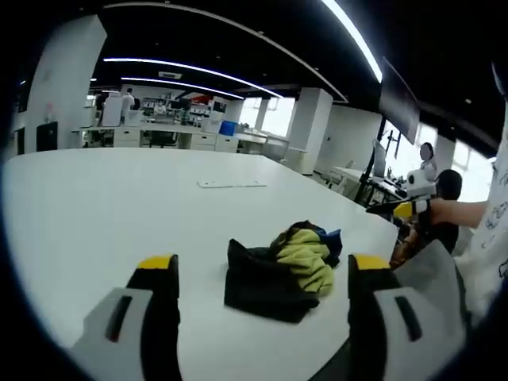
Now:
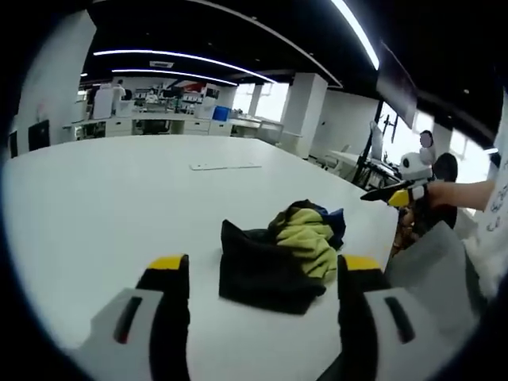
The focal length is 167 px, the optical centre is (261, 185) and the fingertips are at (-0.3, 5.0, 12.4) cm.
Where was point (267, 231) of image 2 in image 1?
[268, 250]
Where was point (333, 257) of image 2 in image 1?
[328, 273]
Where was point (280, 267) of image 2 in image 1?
[279, 281]
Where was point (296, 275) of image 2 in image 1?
[293, 289]
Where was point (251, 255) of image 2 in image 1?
[253, 270]
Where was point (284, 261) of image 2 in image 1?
[283, 277]
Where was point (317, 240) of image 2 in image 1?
[314, 259]
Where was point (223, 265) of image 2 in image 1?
[228, 278]
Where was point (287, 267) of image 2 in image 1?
[285, 282]
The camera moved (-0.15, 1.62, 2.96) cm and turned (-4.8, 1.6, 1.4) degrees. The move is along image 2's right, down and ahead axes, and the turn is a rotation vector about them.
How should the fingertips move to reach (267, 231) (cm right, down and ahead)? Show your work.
Same point in image 1: (268, 250)
Lens distortion: small
With the camera's turn undone = (268, 250) rotated by (4.8, -1.6, -1.4) degrees = (265, 234)
Parallax in y = 234 − 231 = 3 px, too small to triangulate
Depth by eye ≈ 25.6 cm
Right of the camera = (x − centre x) × depth / focal length = (267 − 261) × 25.6 / 167 = 0.9 cm
Down from the camera = (y − centre y) × depth / focal length = (231 − 185) × 25.6 / 167 = 7.1 cm
Offset = (right, down, depth) − fingertips = (0.9, 7.1, 25.6) − (-0.3, 5.0, 12.4) = (1.2, 2.1, 13.2) cm
Would the fingertips close on that exact spot? no
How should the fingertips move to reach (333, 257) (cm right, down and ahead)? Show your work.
Same point in image 1: (328, 273)
Lens distortion: too large to triangulate
Depth by eye ≈ 23.4 cm
Right of the camera ≈ 11.7 cm
Down from the camera ≈ 11.6 cm
Offset = (right, down, depth) − fingertips = (11.7, 11.6, 23.4) − (-0.3, 5.0, 12.4) = (12.0, 6.6, 11.0) cm
Would the fingertips close on that exact spot? no
